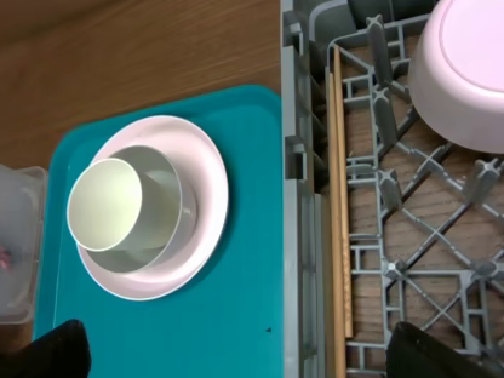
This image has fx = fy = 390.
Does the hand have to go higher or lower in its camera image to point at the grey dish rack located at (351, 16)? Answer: up
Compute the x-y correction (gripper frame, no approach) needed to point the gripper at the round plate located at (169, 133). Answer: 0.073m to the left, 0.038m down
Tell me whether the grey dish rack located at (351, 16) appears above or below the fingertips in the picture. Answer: above
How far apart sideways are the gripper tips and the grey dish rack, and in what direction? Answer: 0.092m to the right
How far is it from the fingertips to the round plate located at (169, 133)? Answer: 0.339m
